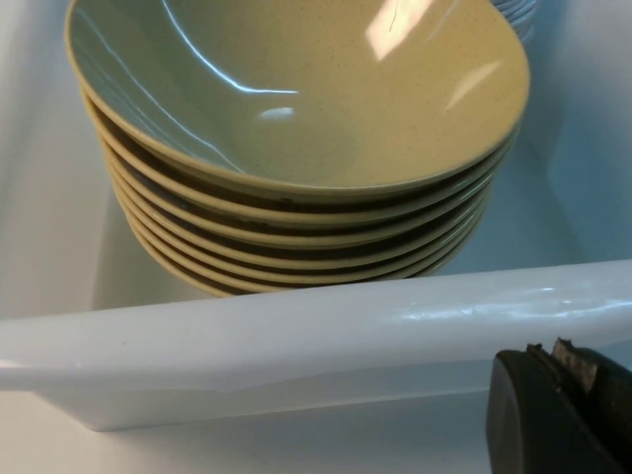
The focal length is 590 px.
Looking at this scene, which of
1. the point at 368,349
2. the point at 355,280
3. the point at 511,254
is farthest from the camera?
the point at 511,254

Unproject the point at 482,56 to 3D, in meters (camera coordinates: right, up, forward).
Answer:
(0.091, 0.098, 0.325)

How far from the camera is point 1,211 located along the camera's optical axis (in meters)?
0.31

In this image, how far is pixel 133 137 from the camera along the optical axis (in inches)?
9.85

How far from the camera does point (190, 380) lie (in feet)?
0.72

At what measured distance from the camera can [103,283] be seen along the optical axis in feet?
1.35

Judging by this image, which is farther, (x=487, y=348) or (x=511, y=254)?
(x=511, y=254)

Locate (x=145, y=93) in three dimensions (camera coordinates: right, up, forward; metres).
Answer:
(-0.092, 0.078, 0.325)

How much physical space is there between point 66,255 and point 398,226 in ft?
0.76

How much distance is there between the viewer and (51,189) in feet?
1.21

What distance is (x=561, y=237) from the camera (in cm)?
42.2

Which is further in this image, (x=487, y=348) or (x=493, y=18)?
(x=493, y=18)

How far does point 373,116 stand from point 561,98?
15.3 centimetres

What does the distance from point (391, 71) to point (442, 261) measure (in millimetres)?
129

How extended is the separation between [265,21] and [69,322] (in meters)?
0.23

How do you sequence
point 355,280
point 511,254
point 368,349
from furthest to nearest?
point 511,254 → point 355,280 → point 368,349

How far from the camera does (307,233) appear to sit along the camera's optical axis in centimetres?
25.7

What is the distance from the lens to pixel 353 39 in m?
0.38

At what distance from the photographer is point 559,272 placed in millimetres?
241

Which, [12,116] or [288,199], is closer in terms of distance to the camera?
[288,199]

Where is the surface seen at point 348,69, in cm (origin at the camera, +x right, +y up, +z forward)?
(2.1, 10.7, 38.3)

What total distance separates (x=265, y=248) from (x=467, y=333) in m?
0.10

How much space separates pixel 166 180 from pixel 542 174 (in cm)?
31.2
